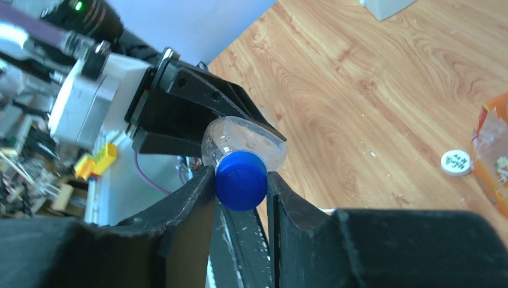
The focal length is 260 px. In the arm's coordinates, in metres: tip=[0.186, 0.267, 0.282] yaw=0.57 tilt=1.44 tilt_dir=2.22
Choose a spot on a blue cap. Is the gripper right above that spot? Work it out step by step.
Blue cap: pixel (242, 172)
Spot straight below the gripper: (241, 173)
Error right in the image ≈ 0.009 m
Error up in the image ≈ -0.007 m
Image right, in the arm's axes = (cos(yaw), sin(yaw)) = (cos(0.57), sin(0.57)) = (0.842, 0.540)
Image up, in the arm's axes = (-sin(yaw), cos(yaw)) = (-0.540, 0.842)
Move = error right · image right + error up · image up = 0.009 · (0.842, 0.540) + (-0.007) · (-0.540, 0.842) = (0.011, -0.001) m
Target = tip + move = (0.186, 0.267) + (0.011, -0.001) = (0.197, 0.266) m
Distance to move = √(0.011² + (-0.001)²) = 0.011 m
Lined up (within 0.02 m)? 0.011 < 0.02, so yes
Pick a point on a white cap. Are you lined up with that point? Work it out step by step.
White cap: pixel (456, 159)
Spot straight below the gripper: (241, 173)
Error right in the image ≈ 0.134 m
Error up in the image ≈ 0.078 m
Image right, in the arm's axes = (cos(yaw), sin(yaw)) = (cos(0.57), sin(0.57)) = (0.842, 0.540)
Image up, in the arm's axes = (-sin(yaw), cos(yaw)) = (-0.540, 0.842)
Move = error right · image right + error up · image up = 0.134 · (0.842, 0.540) + 0.078 · (-0.540, 0.842) = (0.071, 0.138) m
Target = tip + move = (0.186, 0.267) + (0.071, 0.138) = (0.257, 0.405) m
Distance to move = √(0.071² + 0.138²) = 0.155 m
Lined up (within 0.02 m)? 0.155 ≥ 0.02, so no
